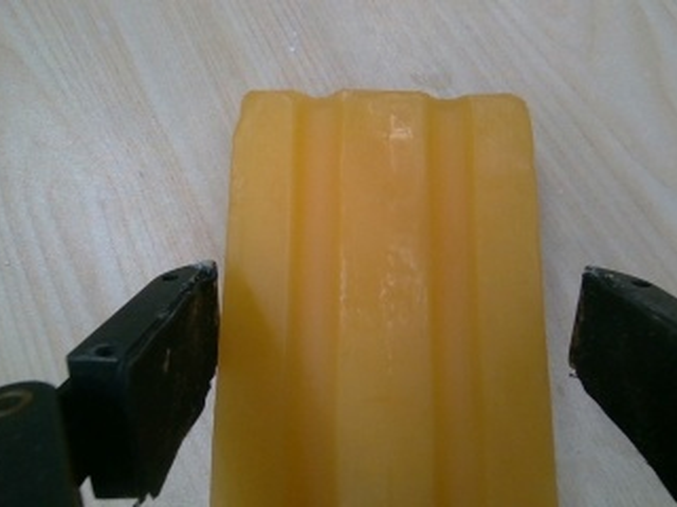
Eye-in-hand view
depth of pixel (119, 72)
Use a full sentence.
The estimated depth of pixel (119, 72) from the camera is 14.6 centimeters.
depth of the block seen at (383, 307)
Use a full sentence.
The estimated depth of the block seen at (383, 307) from the camera is 10.0 centimeters.
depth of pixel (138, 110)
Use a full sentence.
The estimated depth of pixel (138, 110) from the camera is 14.3 centimeters.
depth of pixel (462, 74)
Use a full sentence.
The estimated depth of pixel (462, 74) from the camera is 14.3 centimeters.
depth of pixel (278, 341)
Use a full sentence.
The estimated depth of pixel (278, 341) from the camera is 9.9 centimeters.
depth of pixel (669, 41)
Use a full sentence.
The estimated depth of pixel (669, 41) from the camera is 14.3 centimeters.
